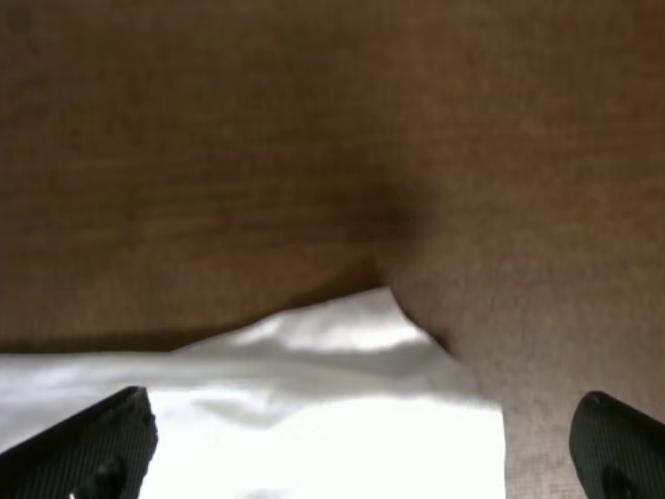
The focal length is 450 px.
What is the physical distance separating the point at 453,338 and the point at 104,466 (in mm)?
104

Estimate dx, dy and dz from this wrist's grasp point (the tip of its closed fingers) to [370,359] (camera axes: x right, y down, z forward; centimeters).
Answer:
(0.6, 0.1, 5.2)

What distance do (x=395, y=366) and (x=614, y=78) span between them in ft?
0.396

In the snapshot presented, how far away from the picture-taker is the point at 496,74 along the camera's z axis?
0.143m

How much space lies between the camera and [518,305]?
5.76 inches

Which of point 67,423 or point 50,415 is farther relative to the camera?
point 50,415

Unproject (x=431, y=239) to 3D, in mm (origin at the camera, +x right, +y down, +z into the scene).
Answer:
(33, -3, 146)

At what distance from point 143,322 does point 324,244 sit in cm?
6.3

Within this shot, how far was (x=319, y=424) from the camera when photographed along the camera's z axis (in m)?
0.148

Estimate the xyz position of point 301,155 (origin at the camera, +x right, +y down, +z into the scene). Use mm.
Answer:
(-10, -30, 145)

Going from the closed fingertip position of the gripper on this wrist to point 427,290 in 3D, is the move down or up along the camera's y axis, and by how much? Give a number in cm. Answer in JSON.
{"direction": "up", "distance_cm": 2.1}

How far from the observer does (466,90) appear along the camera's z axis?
0.471ft

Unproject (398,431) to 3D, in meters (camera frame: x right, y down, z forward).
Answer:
(0.022, 0.060, 0.148)

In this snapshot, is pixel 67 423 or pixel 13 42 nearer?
pixel 67 423

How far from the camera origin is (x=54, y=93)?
0.477ft

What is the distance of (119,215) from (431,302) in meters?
0.104

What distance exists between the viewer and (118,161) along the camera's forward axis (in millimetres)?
146

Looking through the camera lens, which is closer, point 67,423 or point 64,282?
point 67,423

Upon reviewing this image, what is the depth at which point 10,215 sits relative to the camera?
0.147m

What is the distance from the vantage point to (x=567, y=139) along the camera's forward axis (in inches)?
5.67

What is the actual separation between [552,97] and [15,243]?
179mm

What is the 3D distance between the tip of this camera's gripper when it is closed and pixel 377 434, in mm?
60

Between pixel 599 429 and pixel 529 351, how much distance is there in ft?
0.219

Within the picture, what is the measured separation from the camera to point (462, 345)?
0.482ft

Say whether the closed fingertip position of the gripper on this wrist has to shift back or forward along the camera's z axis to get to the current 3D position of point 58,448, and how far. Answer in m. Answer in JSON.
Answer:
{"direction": "back", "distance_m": 0.025}
